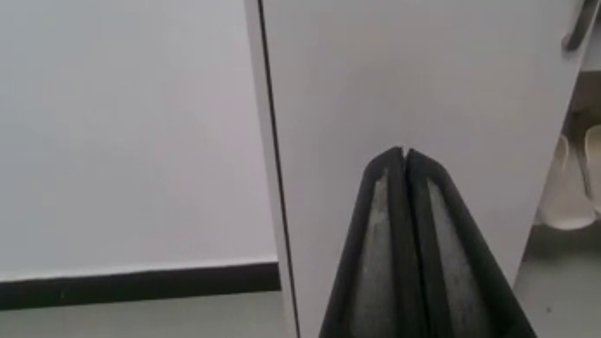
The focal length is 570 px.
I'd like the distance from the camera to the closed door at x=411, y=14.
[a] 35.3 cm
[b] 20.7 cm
a
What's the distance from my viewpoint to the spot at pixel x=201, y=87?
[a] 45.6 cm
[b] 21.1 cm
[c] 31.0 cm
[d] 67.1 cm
d
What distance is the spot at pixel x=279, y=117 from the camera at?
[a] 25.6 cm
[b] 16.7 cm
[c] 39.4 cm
c
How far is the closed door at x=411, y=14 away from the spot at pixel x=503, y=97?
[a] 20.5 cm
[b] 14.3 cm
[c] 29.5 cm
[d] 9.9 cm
d
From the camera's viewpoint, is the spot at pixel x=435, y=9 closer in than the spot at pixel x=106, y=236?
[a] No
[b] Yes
b
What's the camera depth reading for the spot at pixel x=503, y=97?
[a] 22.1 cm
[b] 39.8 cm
b
